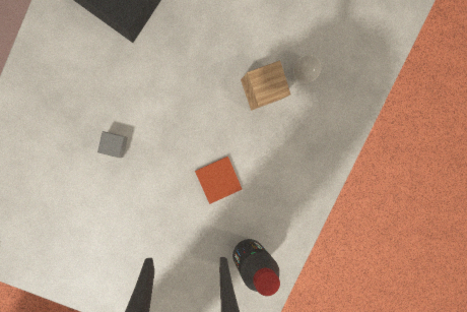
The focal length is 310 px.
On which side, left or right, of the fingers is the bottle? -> right
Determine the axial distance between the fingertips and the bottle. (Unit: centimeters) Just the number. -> 14.6
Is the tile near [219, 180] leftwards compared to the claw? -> no
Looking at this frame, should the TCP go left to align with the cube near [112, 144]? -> yes
